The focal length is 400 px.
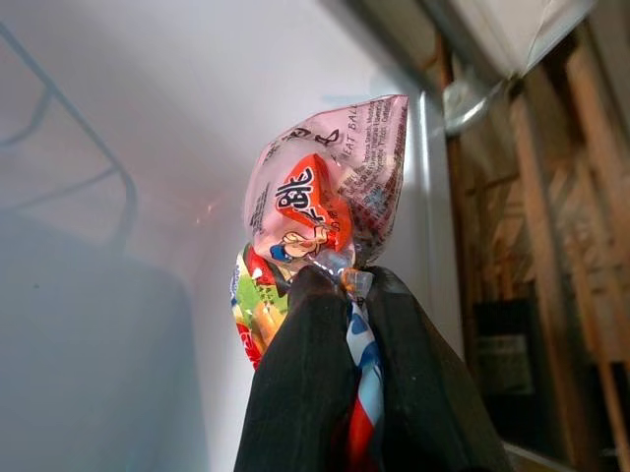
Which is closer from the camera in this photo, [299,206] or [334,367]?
[334,367]

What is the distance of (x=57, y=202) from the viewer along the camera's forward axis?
0.254 meters

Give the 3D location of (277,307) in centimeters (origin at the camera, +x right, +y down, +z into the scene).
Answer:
(-1.1, 1.9, 11.1)

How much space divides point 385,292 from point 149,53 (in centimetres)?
17.6

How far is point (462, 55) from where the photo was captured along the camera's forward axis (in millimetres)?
185

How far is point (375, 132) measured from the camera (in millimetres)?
108

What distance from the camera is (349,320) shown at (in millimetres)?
72

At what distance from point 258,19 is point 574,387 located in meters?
0.197

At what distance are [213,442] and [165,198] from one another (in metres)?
0.165

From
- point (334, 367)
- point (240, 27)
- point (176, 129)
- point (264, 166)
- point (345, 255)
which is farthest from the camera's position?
point (176, 129)

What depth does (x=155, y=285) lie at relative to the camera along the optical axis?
0.287 meters

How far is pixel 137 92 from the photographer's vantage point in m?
0.211

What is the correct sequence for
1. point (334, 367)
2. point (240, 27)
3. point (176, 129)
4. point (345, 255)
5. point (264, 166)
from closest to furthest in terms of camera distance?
1. point (334, 367)
2. point (345, 255)
3. point (264, 166)
4. point (240, 27)
5. point (176, 129)

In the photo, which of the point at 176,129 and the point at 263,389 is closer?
the point at 263,389

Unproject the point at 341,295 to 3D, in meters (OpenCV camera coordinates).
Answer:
(0.005, 0.011, 0.077)

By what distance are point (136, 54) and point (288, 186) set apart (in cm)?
14.2

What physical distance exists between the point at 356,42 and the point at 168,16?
0.084 m

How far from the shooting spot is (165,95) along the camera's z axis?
0.212 metres

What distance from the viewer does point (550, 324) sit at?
0.545 feet

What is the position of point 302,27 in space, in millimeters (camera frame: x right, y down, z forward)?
(-6, -94, 176)

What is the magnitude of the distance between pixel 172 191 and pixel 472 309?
210mm

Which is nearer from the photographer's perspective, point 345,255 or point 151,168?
point 345,255

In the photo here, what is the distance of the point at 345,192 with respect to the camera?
0.320ft
